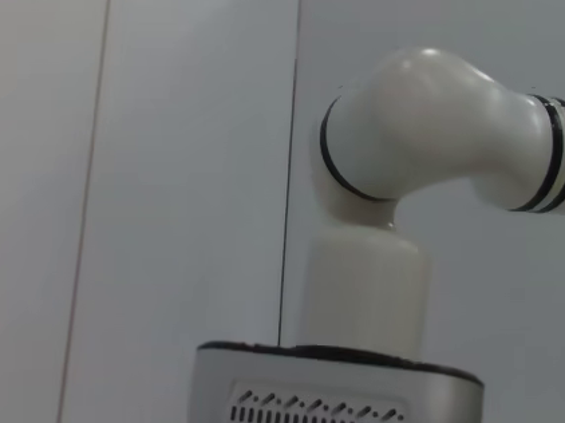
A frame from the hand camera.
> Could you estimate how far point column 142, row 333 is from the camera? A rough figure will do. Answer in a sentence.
I'd say 78cm.
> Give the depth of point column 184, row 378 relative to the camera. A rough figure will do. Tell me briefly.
84cm.
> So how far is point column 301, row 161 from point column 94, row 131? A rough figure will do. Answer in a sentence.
It comes to 40cm.
